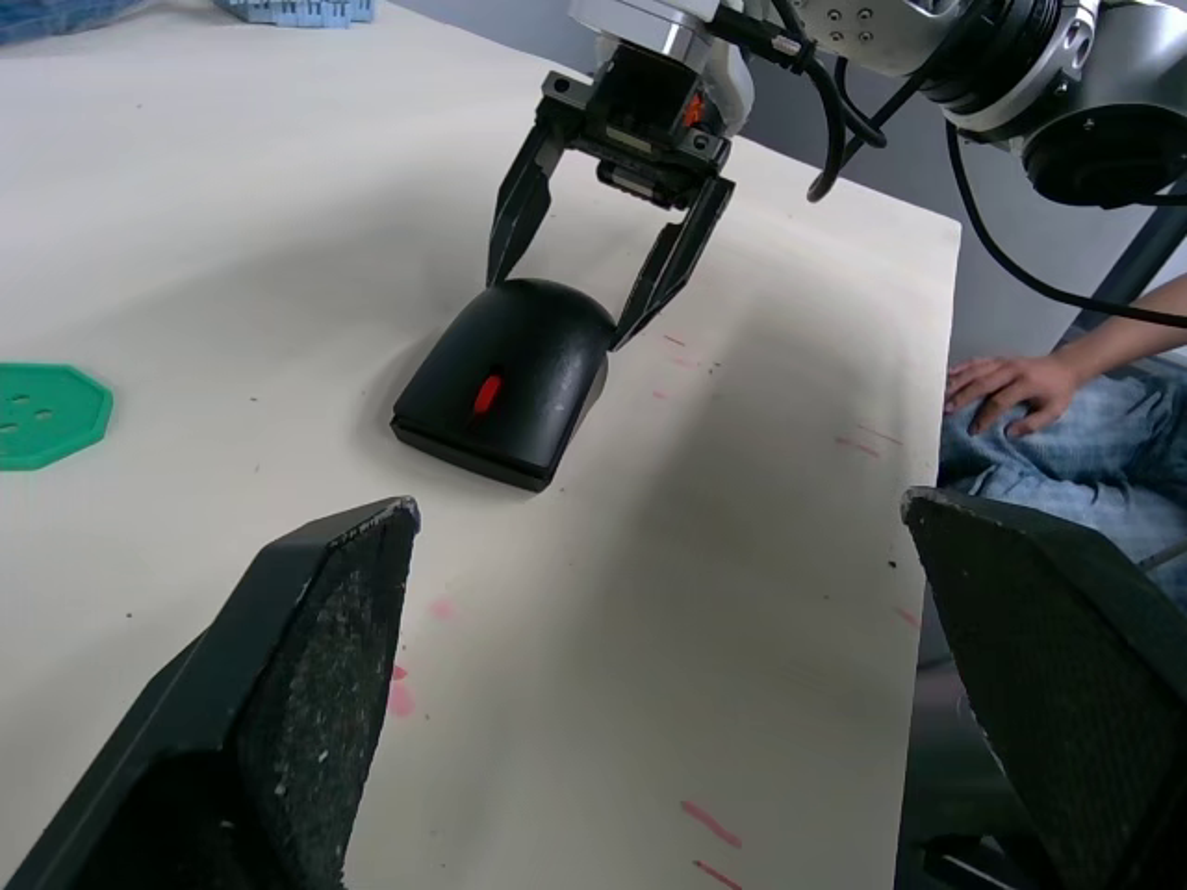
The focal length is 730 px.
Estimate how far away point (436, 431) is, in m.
0.242
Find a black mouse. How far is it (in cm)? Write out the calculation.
Position in the image: (492, 403)
Opposite edges: (437, 342), (582, 408)
Size in the image = sqrt((582 - 437)^2 + (408 - 342)^2) = 159 px
Real size: about 6.0 cm
Distance from the camera = focal length * real size / size in the image = 730 * 6.0 / 159 = 27.5 cm
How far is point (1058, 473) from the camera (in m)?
0.900
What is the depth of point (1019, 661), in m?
0.078
